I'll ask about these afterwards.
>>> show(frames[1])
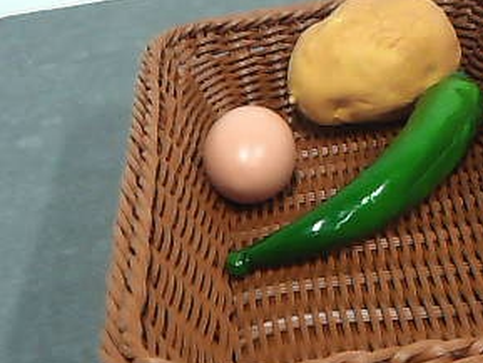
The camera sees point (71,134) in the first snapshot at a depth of forty-nine centimetres.
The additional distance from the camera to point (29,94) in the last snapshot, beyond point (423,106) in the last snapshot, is nineteen centimetres.
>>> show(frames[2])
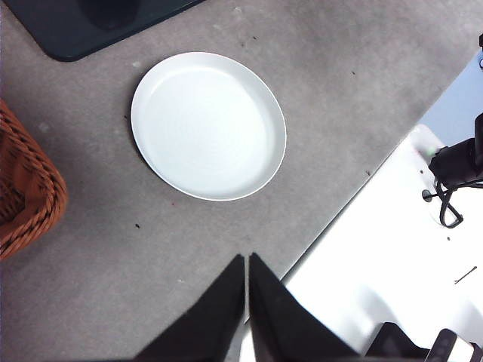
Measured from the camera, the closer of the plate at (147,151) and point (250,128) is the plate at (147,151).
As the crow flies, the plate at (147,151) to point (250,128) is thirteen centimetres.
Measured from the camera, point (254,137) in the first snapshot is thirty-five centimetres away.
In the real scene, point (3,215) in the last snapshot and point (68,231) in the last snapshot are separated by six centimetres, point to point.
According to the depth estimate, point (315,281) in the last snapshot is forty-one centimetres from the camera.
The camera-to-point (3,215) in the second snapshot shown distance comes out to thirty-one centimetres.
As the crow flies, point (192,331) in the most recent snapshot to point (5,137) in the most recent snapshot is twenty-nine centimetres.
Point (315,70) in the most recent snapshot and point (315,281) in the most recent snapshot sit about thirty centimetres from each other.
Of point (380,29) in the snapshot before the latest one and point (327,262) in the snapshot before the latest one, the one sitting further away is point (380,29) in the snapshot before the latest one.
